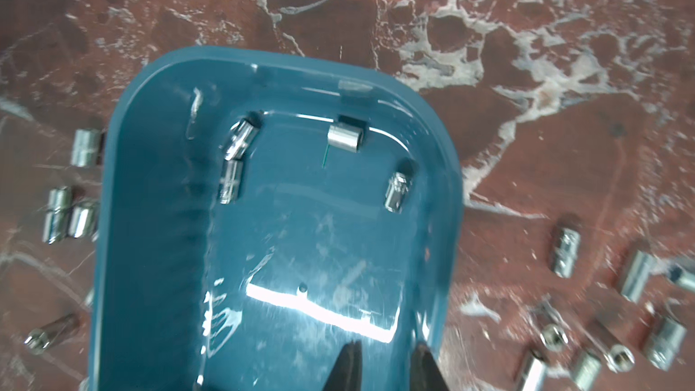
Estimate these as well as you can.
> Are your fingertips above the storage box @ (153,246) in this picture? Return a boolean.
False
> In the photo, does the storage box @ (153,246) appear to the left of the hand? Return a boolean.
True
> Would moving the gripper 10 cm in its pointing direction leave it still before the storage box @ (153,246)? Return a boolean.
False
